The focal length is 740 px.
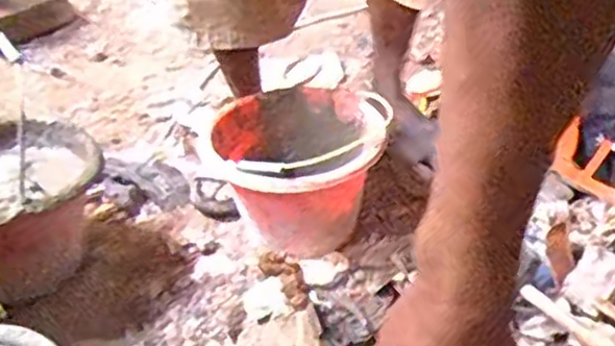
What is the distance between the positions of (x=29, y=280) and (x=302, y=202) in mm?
439

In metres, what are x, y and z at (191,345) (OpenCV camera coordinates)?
(-0.168, 0.253, 1.081)

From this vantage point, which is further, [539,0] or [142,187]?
[142,187]

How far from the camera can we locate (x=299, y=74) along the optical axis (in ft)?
5.77

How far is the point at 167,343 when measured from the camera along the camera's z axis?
109.1 centimetres

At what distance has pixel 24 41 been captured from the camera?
1795mm

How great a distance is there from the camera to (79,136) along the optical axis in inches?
46.40

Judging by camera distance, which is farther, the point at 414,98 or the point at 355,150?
the point at 414,98

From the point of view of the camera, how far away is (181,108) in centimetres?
161.8

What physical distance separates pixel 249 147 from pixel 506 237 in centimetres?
90.0

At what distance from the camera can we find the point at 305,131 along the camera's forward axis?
1.28 meters

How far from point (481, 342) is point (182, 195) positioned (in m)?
1.02

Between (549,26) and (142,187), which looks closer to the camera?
(549,26)

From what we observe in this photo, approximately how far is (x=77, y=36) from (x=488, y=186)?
164.3cm

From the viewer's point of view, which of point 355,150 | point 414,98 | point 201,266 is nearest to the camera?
point 355,150

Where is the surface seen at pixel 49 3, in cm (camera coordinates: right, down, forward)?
(-63.3, -41.6, 190.2)

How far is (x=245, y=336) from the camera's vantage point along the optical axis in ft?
3.19

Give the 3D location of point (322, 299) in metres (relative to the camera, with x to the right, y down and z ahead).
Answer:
(0.021, 0.166, 0.961)

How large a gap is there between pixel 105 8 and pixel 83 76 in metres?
0.31

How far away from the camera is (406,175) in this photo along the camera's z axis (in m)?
1.32

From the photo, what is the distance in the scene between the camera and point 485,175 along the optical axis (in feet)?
1.27

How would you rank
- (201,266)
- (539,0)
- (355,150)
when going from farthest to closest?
(201,266)
(355,150)
(539,0)

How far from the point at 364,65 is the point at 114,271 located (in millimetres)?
839
